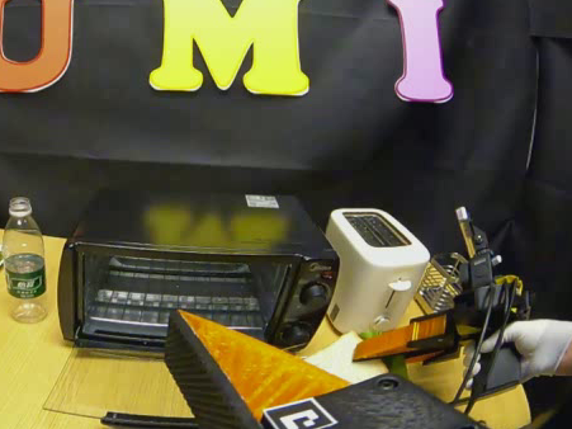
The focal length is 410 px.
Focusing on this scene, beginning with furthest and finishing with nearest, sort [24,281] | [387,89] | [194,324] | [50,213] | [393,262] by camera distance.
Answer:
[387,89] > [50,213] > [393,262] > [24,281] > [194,324]

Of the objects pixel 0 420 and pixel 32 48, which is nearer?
pixel 0 420

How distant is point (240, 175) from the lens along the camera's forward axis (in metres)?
0.848

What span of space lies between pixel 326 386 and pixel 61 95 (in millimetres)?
813

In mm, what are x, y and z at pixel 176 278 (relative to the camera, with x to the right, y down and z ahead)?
(-165, 116, 619)

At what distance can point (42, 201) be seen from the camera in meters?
0.750

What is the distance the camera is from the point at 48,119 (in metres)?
0.699

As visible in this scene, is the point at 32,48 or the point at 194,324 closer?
the point at 194,324

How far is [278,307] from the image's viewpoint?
1.636 ft

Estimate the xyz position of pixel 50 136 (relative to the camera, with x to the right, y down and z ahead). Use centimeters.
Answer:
(-47.8, -18.0, 71.0)

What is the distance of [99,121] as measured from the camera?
0.733 metres

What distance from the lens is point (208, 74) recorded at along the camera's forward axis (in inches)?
30.49

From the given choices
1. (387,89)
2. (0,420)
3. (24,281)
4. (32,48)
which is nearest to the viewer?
(0,420)

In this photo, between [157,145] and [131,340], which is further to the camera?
[157,145]

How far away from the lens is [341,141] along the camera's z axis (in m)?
0.886

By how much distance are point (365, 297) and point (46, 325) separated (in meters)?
0.458

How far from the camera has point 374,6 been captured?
32.83 inches

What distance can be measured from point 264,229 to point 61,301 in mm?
273

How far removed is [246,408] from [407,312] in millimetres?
644

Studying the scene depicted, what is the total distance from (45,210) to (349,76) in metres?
0.751

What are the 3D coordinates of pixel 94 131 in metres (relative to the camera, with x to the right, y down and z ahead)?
(-0.384, -0.192, 0.736)

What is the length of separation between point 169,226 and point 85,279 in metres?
0.126

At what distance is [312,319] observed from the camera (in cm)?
50.7
